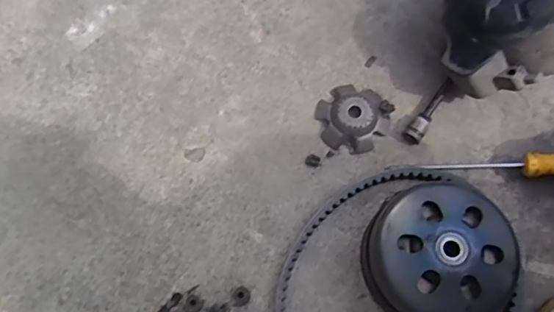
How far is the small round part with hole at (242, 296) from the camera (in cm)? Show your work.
Edges: (241, 285), (240, 306)
Physical size ≈ 2.1 cm
Size in the image = √((241 - 240)² + (306 - 285)²) = 21 px
Focal length ≈ 520 px
Depth = focal length · physical size / size in the image = 520 · 2.1 / 21 = 52.0 cm
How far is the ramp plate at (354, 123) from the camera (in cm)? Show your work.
Edges: (314, 110), (394, 110)
Physical size ≈ 9.1 cm
Size in the image = 394 - 314 = 80 px
Depth = focal length · physical size / size in the image = 520 · 9.1 / 80 = 59.1 cm
